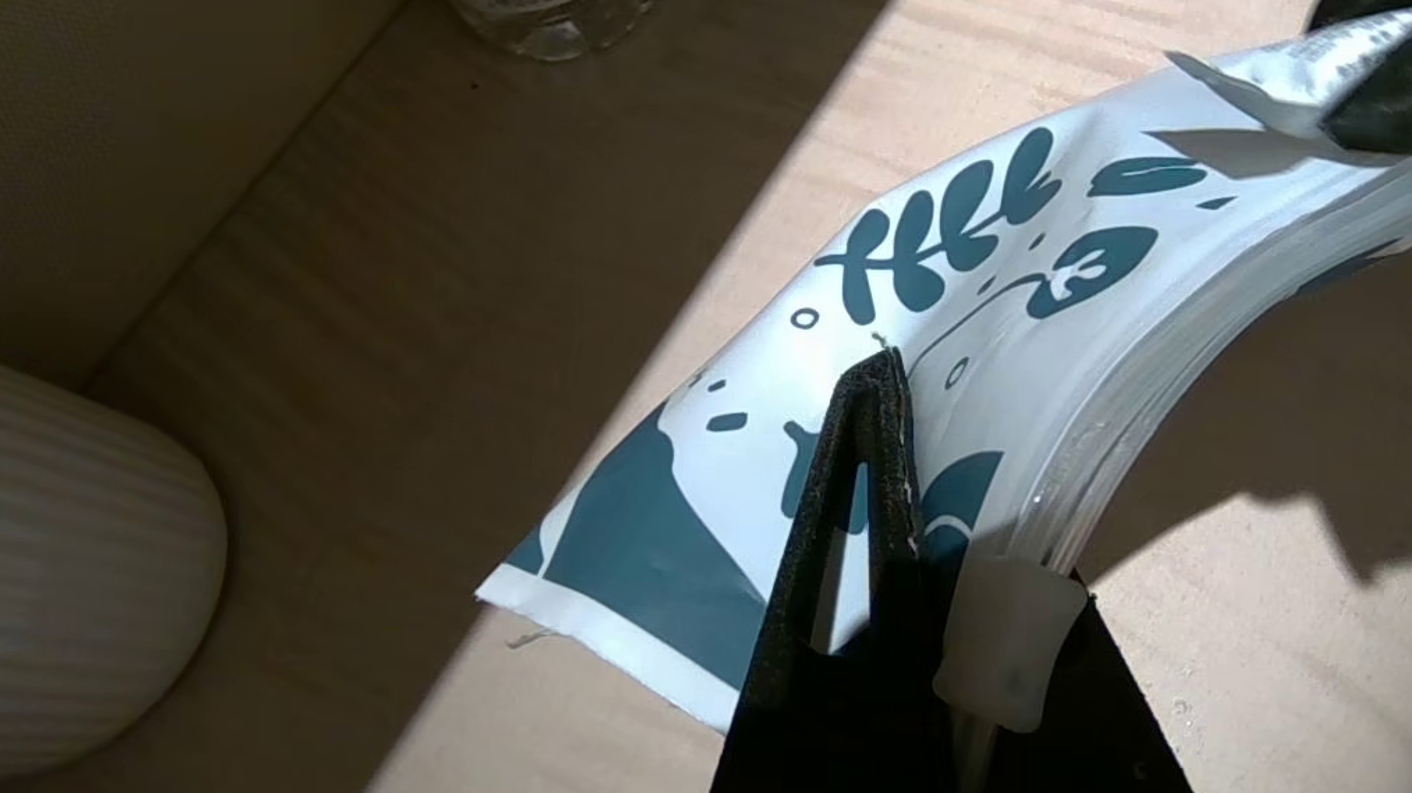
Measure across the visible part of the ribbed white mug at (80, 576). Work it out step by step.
Physical size: about 8.4 cm
Opposite edges: (80, 398), (80, 753)
Size in the image = 753 - 398 = 355 px
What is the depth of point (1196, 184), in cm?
10.7
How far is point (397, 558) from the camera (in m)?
0.23
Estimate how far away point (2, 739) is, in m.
0.20
